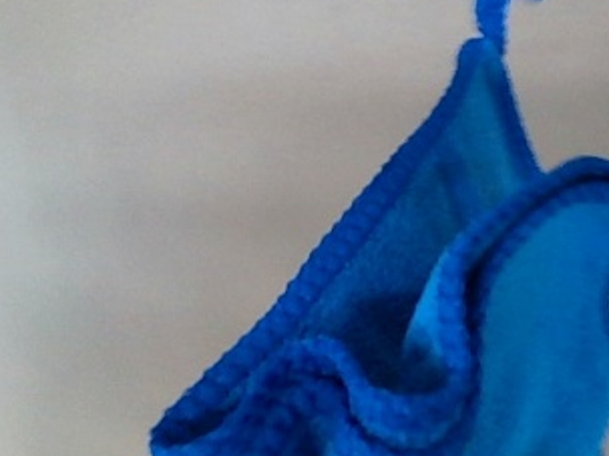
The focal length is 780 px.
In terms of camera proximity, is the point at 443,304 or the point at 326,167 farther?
the point at 326,167

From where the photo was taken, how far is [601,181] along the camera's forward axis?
0.126 meters

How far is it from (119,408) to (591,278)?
710 millimetres

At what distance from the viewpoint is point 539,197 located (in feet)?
0.391

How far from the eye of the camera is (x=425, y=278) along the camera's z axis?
0.423 feet

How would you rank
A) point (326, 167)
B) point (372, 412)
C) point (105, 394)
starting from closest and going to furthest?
point (372, 412), point (326, 167), point (105, 394)

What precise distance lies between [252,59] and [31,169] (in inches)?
11.86

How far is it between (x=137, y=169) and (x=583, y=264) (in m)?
0.583

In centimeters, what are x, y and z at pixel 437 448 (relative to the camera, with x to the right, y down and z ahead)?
(1.7, 2.9, 9.9)

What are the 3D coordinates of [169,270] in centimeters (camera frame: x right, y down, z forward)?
(-11.2, 3.6, 68.8)

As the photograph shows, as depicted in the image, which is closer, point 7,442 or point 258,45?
point 258,45

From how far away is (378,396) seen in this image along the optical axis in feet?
0.325

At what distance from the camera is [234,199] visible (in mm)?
619

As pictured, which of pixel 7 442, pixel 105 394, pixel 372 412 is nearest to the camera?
pixel 372 412

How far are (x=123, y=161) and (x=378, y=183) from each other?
0.581m

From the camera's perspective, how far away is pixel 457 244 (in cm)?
11.3

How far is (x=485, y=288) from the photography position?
4.26 inches

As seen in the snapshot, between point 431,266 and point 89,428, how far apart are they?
2.494ft

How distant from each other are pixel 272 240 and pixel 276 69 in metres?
0.130

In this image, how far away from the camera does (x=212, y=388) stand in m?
0.109

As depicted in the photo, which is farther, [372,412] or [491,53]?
[491,53]

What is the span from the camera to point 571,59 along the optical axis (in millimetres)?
424

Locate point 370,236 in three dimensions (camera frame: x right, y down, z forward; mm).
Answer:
(11, 1, 123)
